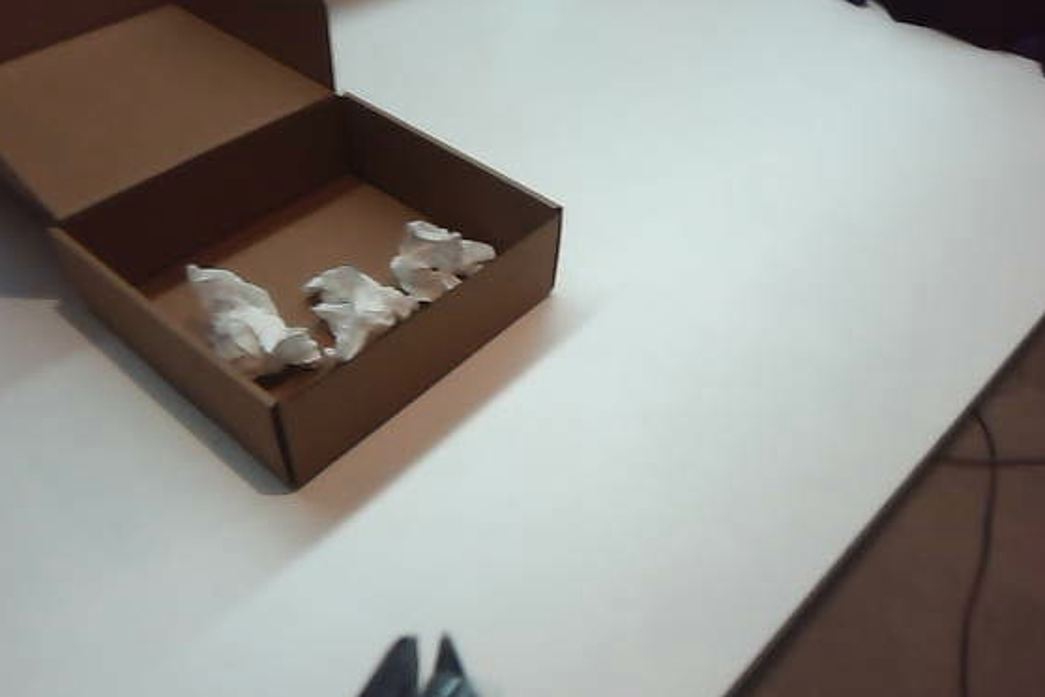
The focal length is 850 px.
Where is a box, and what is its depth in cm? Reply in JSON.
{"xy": [141, 75], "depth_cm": 55.8}
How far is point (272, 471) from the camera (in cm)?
41.4
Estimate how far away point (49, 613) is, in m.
0.36
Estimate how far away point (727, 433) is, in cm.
44.9
